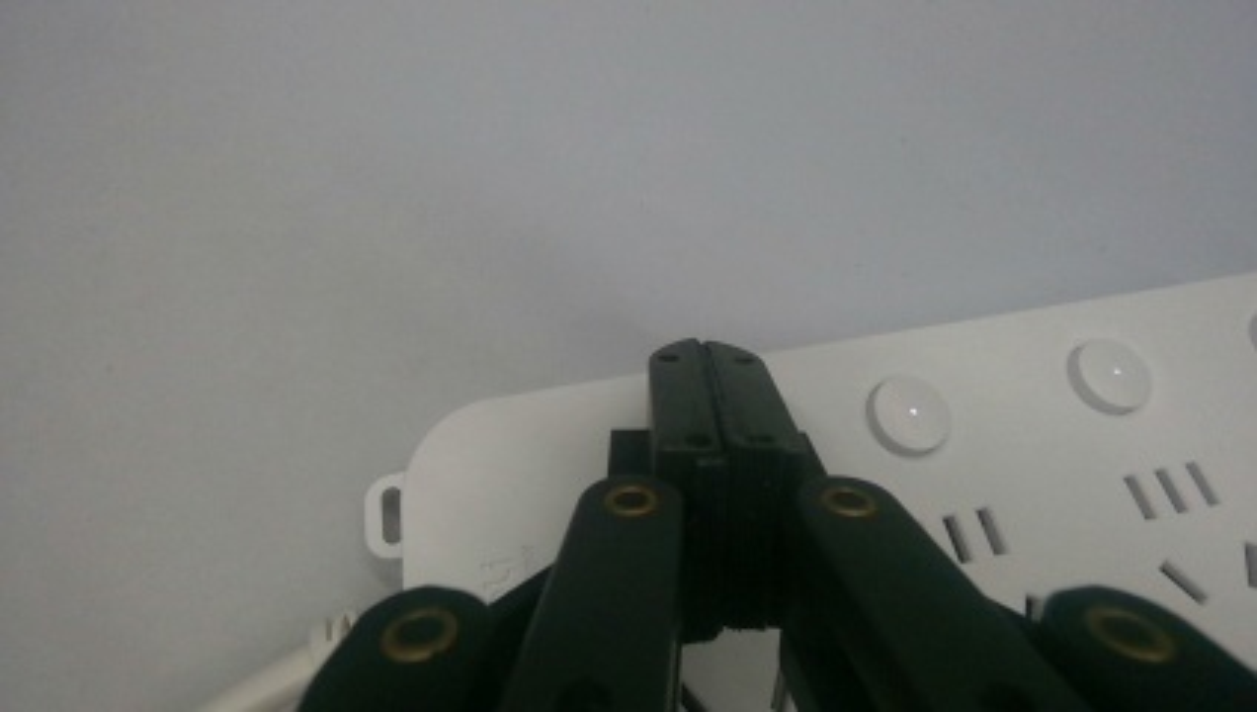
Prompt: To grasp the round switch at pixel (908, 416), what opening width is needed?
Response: 1.5 cm

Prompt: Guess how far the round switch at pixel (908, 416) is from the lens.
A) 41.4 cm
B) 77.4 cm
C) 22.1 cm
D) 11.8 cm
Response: D)

